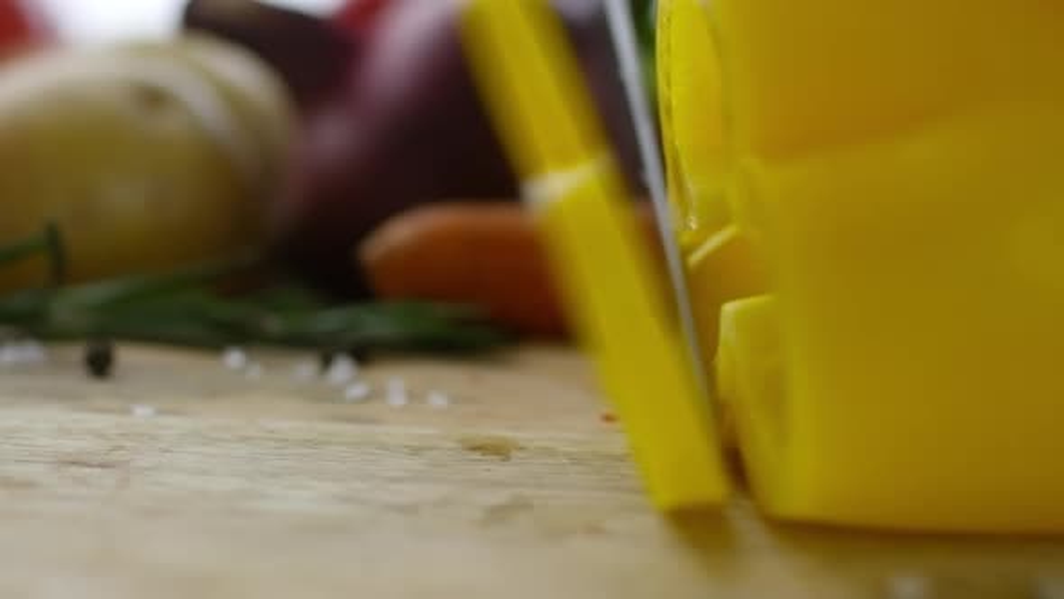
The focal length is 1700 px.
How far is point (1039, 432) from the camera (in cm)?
21.9
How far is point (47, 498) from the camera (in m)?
0.230
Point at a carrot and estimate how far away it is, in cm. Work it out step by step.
Position in the image: (473, 264)
Opposite edges: (361, 246), (653, 246)
Apparent size = 653 − 361 = 292 px
Physical size ≈ 6.5 cm
Distance = focal length × physical size ÷ apparent size = 1700 × 6.5 ÷ 292 = 37.8 cm
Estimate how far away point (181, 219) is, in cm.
39.0
